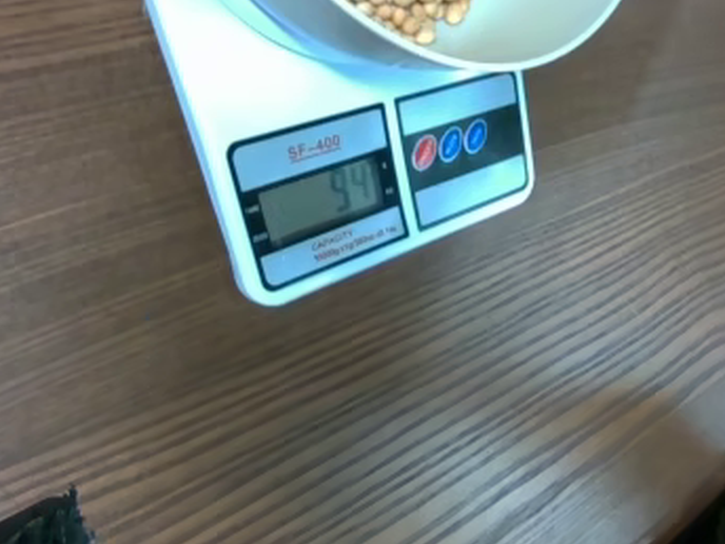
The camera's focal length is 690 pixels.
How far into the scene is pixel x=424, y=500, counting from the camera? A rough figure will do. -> Approximately 32 cm.
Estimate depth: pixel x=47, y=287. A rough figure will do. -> Approximately 23 cm.
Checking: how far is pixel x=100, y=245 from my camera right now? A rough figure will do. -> Maybe 24 cm.
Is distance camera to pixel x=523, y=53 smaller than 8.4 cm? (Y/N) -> N.
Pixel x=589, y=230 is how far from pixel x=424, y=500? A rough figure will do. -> Around 17 cm.
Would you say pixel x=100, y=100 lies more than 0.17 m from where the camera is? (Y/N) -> Y.
